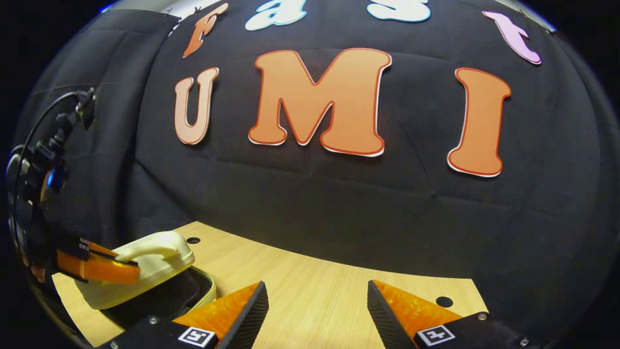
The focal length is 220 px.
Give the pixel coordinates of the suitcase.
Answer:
(145,267)

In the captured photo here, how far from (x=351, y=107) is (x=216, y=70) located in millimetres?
469

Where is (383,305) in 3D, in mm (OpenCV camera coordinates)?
(43, 87, 97)

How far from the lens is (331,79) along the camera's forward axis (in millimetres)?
449

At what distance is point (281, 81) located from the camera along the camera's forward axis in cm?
49.4

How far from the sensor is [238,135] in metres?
0.568

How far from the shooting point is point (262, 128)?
1.756ft

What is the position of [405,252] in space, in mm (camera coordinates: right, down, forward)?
(258, 231, 491)

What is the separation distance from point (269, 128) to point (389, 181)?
0.329 m

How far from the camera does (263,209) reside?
605 mm

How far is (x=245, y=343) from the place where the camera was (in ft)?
0.238

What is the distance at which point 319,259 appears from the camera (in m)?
0.595

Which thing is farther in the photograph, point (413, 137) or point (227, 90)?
point (227, 90)

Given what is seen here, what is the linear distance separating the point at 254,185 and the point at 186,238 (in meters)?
0.349

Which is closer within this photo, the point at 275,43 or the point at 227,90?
the point at 275,43

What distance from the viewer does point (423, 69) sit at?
371 mm

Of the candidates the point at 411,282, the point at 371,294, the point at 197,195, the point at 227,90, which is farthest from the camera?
the point at 197,195

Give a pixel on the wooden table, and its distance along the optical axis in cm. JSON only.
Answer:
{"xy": [313, 346], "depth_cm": 27.3}
